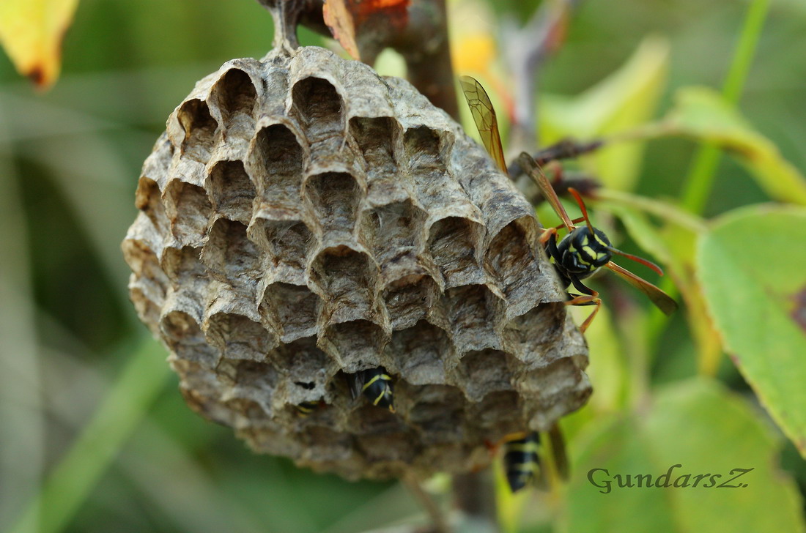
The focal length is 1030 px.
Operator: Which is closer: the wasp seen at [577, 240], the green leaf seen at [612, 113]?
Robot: Closer: the wasp
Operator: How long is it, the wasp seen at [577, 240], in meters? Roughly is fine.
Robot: close to 0.03 m
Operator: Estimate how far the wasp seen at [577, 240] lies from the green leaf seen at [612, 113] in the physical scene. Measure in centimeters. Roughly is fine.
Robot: Just about 6 cm.
